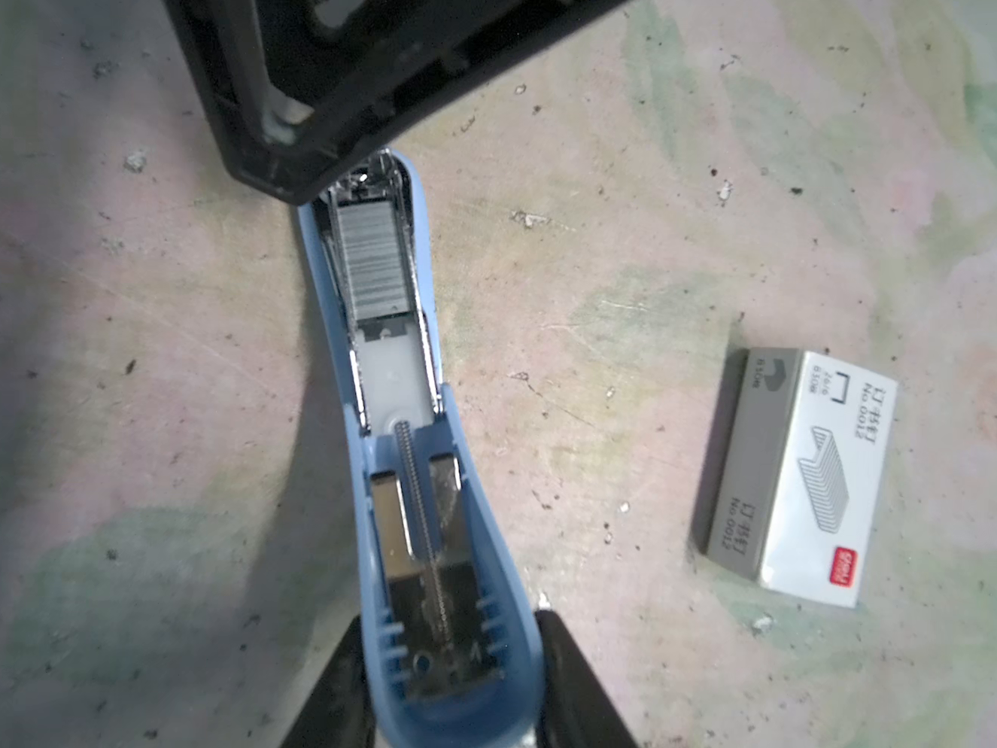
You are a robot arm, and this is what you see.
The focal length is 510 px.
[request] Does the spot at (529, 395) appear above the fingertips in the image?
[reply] Yes.
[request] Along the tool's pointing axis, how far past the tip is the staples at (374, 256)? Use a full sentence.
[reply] Projected onto the approach axis, the distance from the fingertips to the staples at (374, 256) comes to 4.0 centimetres.
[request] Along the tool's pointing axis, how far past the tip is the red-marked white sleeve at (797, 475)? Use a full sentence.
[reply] Projected onto the approach axis, the distance from the fingertips to the red-marked white sleeve at (797, 475) comes to 3.3 centimetres.
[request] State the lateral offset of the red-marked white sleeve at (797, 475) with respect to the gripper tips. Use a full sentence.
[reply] The side offset from the fingertips to the red-marked white sleeve at (797, 475) works out to 8.4 centimetres right.
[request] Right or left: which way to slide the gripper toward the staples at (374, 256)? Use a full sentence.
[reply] To center on the staples at (374, 256), the arm must translate left.
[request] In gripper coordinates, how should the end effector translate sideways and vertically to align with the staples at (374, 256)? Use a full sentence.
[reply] The sideways and vertical offset from the gripper's axis to the staples at (374, 256) is 1.5 centimetres left and 5.5 centimetres up.
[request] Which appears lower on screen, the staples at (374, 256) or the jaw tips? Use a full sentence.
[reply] In the picture, the jaw tips appear lower than the staples at (374, 256).
